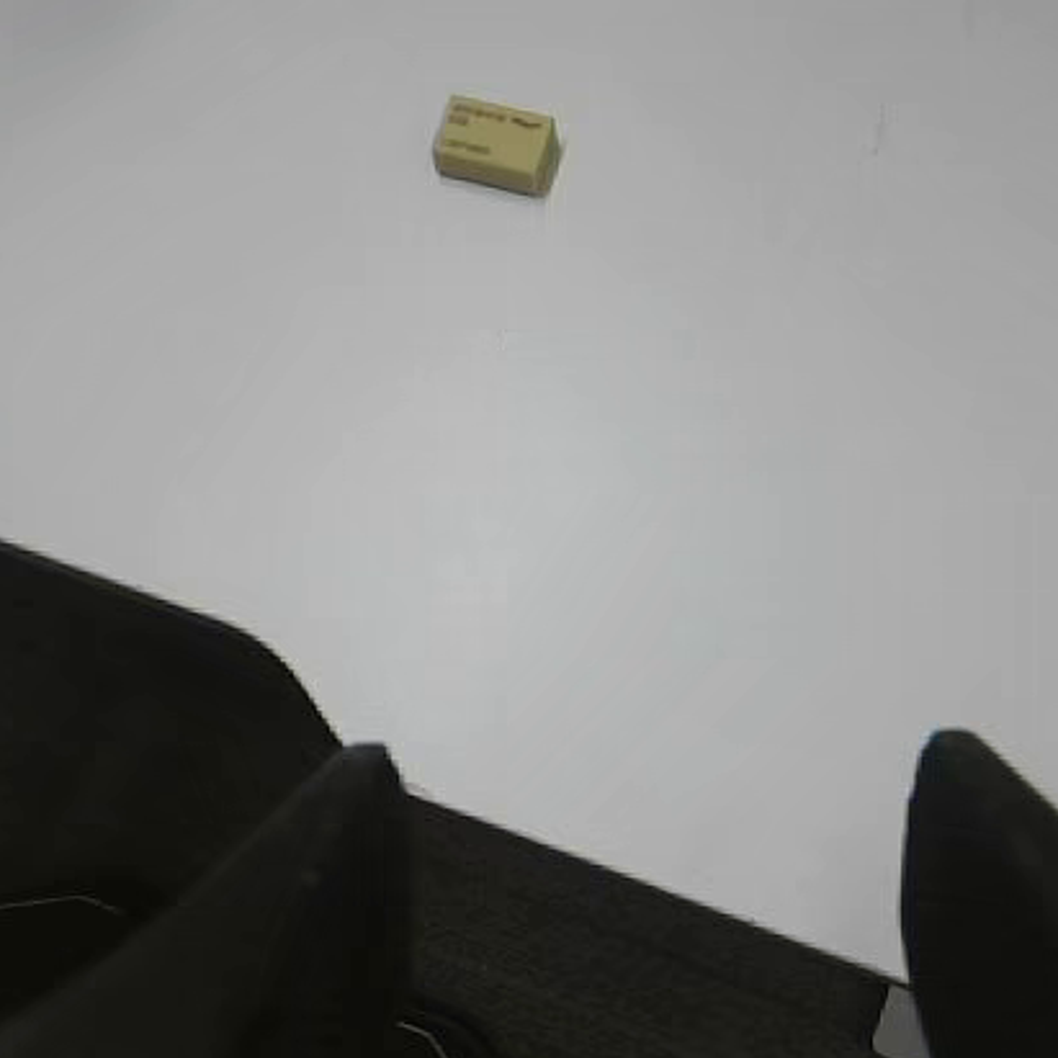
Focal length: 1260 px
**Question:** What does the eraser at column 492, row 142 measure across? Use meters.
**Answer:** ~0.022 meters

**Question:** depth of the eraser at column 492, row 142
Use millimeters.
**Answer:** ~362 millimeters

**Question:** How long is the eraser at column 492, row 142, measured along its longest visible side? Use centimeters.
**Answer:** ~3.4 centimeters

